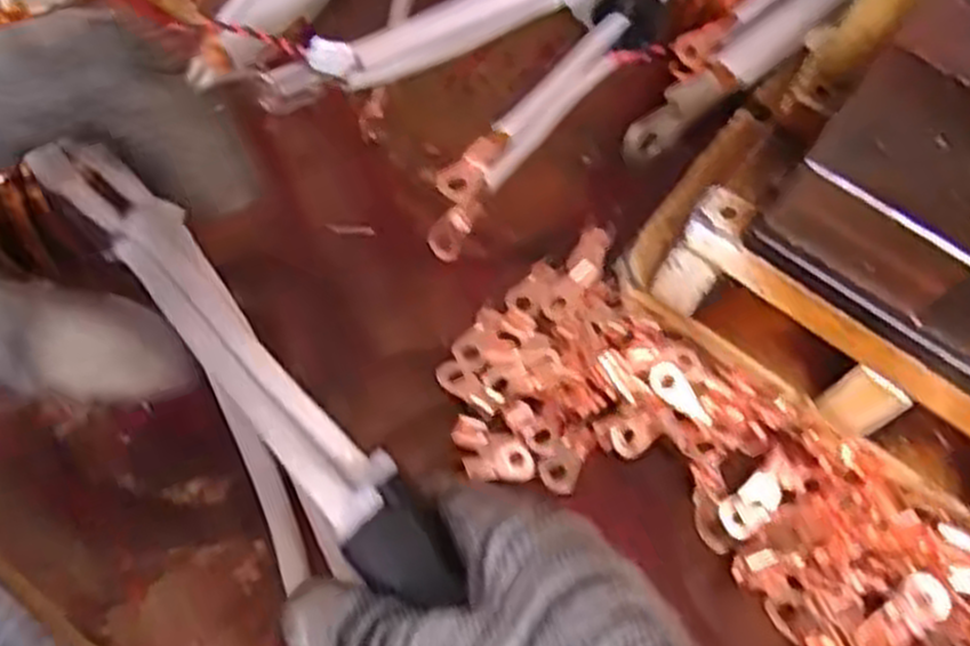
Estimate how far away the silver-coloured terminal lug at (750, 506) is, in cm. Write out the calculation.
Endpoints: (724, 530), (779, 481)
True size ~ 2.4 cm
Size in pixels = sqrt((779 - 724)**2 + (530 - 481)**2) = 74 px
Focal length ~ 910 px
Depth = focal length * true size / size in pixels = 910 * 2.4 / 74 = 29.5 cm
